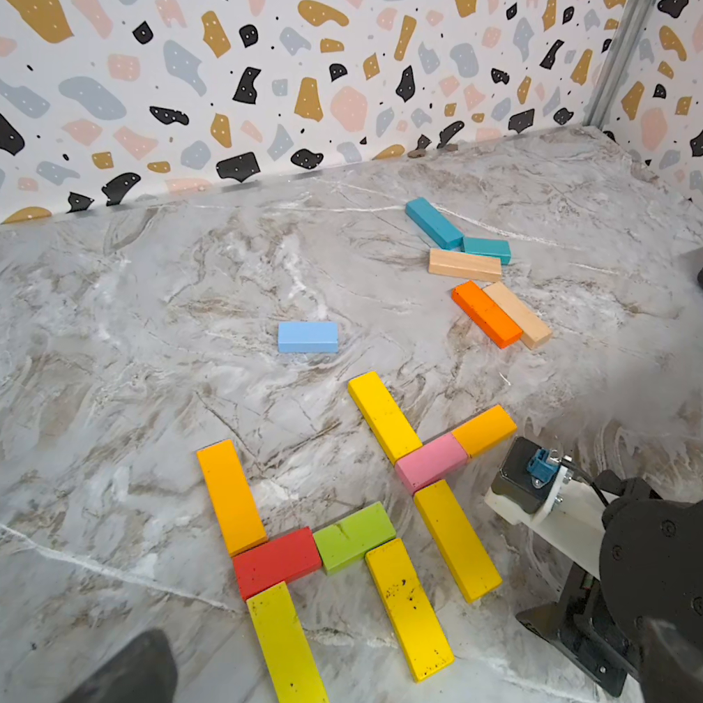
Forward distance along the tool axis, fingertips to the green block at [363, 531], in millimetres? 218 mm
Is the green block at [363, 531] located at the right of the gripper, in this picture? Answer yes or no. No
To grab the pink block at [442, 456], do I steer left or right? Right
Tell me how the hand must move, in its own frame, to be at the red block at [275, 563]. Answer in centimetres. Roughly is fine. Left by 9 cm, down by 18 cm, forward by 19 cm
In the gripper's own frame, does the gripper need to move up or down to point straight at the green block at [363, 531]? Down
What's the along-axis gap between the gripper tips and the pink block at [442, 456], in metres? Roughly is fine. 0.28 m
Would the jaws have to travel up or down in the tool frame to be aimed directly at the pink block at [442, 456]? Down
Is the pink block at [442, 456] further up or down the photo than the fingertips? Up
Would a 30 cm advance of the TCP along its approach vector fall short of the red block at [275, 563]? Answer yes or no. No
